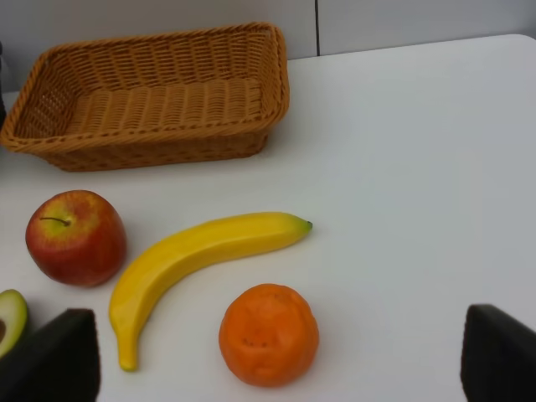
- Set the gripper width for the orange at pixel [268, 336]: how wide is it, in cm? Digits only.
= 7.1
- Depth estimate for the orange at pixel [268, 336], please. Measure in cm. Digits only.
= 35.8
